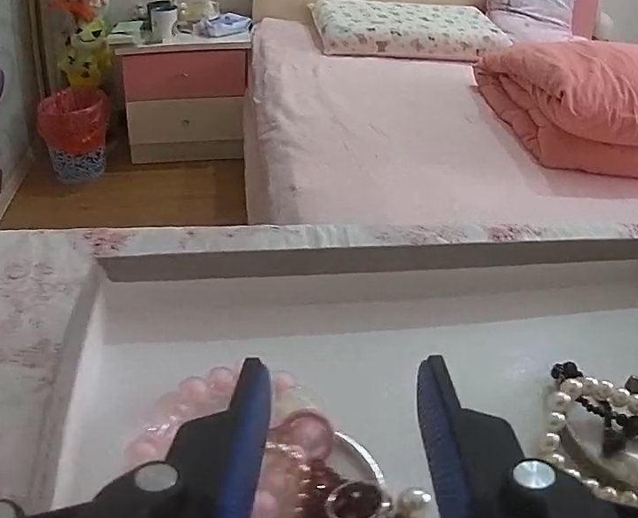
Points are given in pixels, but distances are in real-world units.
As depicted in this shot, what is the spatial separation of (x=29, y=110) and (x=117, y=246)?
1.95m

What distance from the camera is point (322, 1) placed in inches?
72.39

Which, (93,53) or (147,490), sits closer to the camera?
(147,490)

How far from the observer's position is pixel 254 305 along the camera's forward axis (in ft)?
0.88

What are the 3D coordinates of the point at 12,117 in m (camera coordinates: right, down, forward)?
(-1.128, -0.505, 1.730)

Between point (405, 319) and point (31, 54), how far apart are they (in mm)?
2132

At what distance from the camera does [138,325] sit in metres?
0.26

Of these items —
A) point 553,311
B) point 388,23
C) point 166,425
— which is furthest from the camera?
point 388,23

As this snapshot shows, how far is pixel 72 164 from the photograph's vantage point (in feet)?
5.79

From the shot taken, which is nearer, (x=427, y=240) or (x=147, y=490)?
(x=147, y=490)

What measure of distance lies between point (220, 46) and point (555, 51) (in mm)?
1084

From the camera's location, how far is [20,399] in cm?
22.0

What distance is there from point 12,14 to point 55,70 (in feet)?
1.07

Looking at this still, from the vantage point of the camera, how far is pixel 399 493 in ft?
0.64

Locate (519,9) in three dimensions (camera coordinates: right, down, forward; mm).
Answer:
(787, -988, 1898)

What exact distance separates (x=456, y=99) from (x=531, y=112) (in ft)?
0.85

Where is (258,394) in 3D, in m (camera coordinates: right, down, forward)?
(-0.012, 0.028, 0.109)

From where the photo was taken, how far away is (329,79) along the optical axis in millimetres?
1473

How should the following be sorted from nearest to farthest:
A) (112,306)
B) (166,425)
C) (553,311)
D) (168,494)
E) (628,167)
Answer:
(168,494) → (166,425) → (112,306) → (553,311) → (628,167)

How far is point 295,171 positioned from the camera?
3.457 feet

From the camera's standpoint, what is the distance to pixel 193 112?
1.85 meters

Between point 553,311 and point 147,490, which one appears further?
point 553,311

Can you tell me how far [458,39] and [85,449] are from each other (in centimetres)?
174.0
